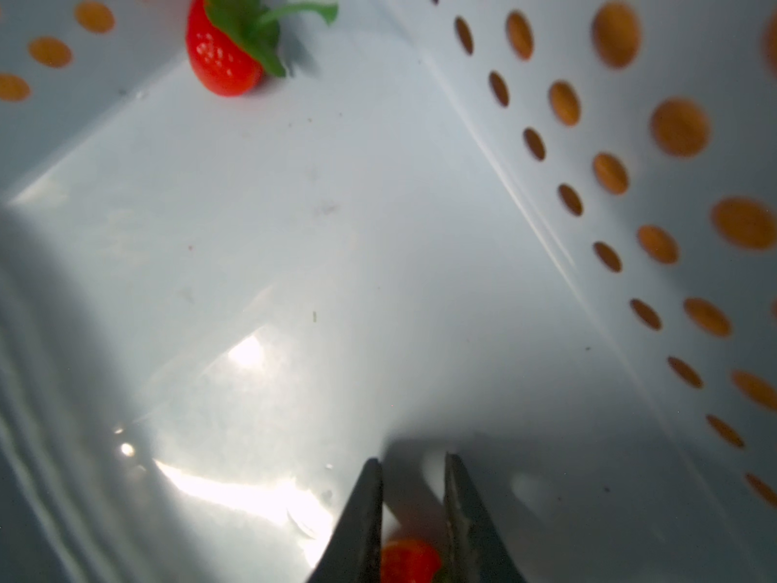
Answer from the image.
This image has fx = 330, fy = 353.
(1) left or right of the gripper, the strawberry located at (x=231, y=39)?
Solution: Left.
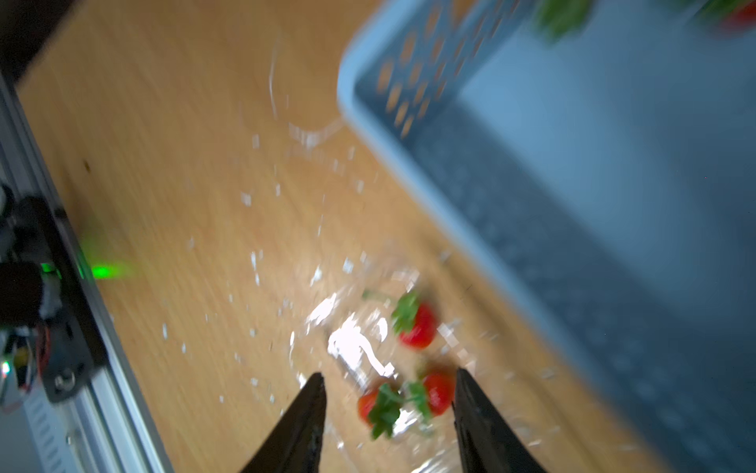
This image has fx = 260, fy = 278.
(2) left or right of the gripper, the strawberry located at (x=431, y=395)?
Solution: Right.
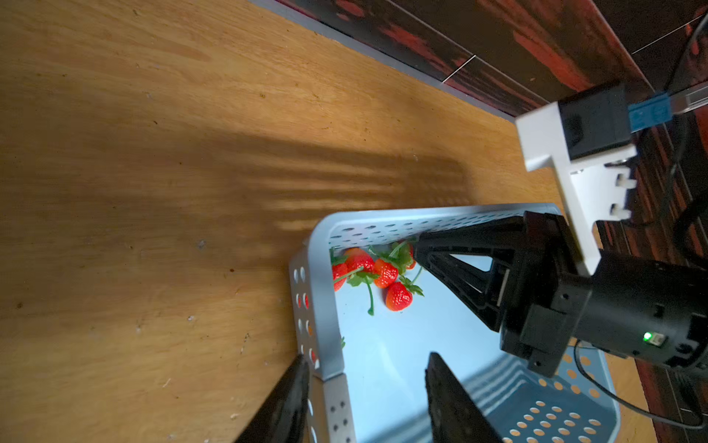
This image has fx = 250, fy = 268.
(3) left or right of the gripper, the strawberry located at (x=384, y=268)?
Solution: Right.
